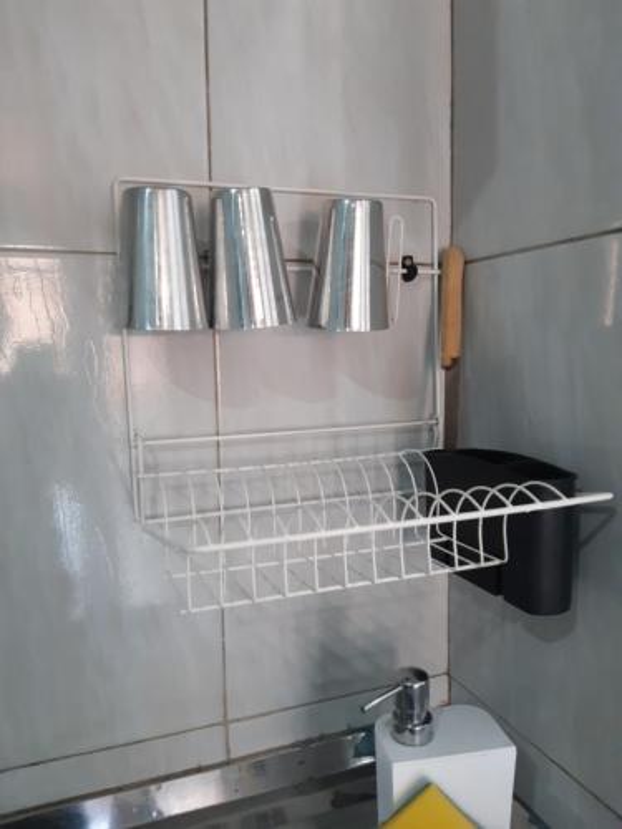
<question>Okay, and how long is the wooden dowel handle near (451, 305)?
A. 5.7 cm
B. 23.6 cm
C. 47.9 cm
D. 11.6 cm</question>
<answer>D</answer>
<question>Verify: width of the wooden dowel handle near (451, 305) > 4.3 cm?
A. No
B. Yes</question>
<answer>A</answer>
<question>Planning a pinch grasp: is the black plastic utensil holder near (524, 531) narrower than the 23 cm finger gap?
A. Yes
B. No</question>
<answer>A</answer>
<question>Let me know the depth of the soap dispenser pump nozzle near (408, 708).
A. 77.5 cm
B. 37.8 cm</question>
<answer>A</answer>
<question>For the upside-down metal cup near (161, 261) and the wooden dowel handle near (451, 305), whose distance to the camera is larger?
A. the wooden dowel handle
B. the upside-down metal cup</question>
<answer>A</answer>
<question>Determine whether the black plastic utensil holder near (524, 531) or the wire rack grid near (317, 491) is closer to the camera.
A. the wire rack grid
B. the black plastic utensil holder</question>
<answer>B</answer>
